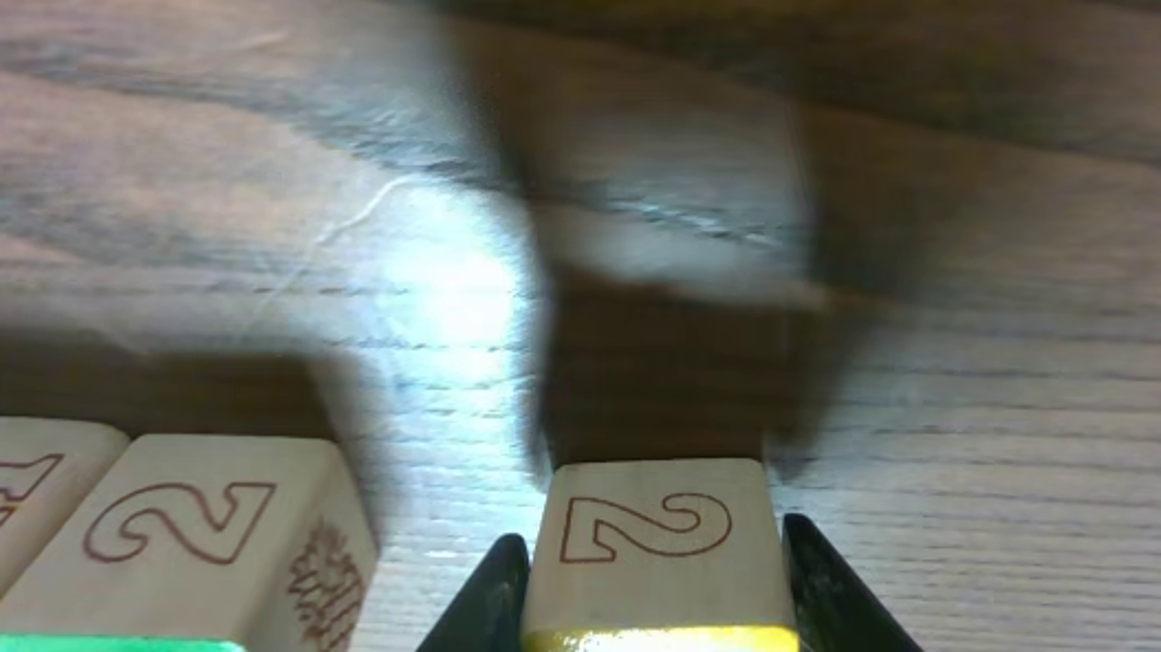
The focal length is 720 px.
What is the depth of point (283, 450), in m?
0.099
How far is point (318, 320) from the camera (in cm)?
8.8
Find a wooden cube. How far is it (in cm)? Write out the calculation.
Location: (657, 604)
Endpoints: (527, 590), (787, 590)
Span in pixels = 787 - 527 = 260 px
True span: about 2.9 cm
Distance from the camera = focal length * true span / span in pixels = 720 * 2.9 / 260 = 8.0 cm
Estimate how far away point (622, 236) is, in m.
0.080
